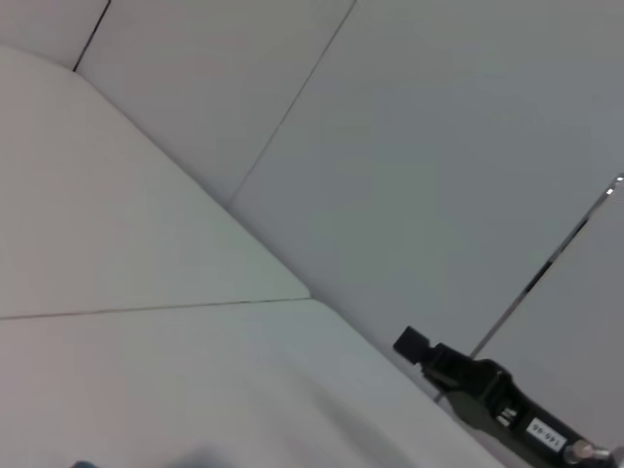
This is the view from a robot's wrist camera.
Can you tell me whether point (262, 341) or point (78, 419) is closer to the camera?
point (78, 419)
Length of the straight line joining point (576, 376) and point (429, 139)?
29.8 cm
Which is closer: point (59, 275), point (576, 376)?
point (59, 275)
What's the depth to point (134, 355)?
41.6 cm
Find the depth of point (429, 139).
69.1 cm
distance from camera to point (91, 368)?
37.8 cm
